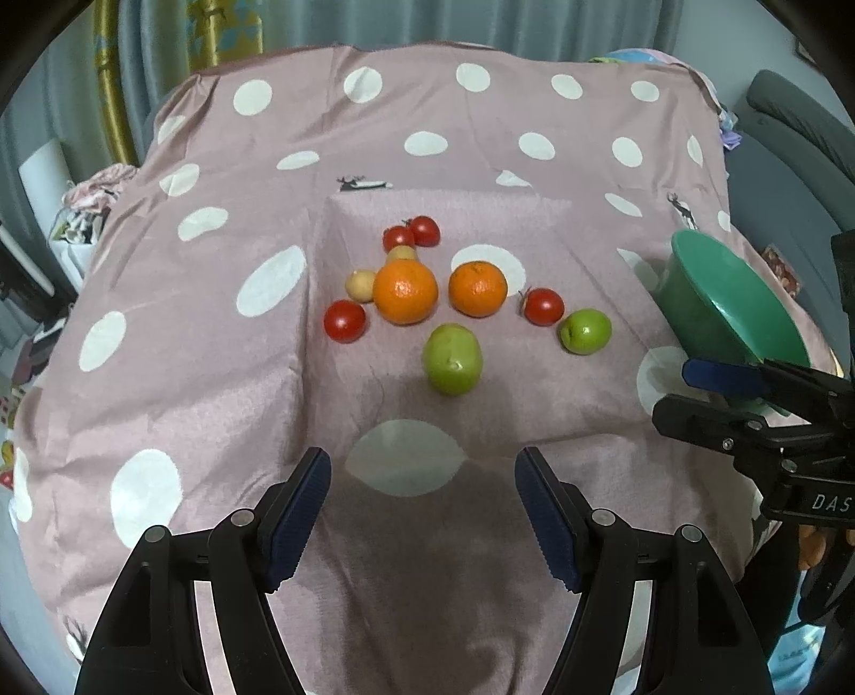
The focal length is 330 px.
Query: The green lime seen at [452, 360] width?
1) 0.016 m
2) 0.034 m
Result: 2
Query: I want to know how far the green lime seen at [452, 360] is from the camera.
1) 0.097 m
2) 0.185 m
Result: 2
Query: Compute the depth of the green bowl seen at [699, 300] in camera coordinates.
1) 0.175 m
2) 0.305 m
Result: 1
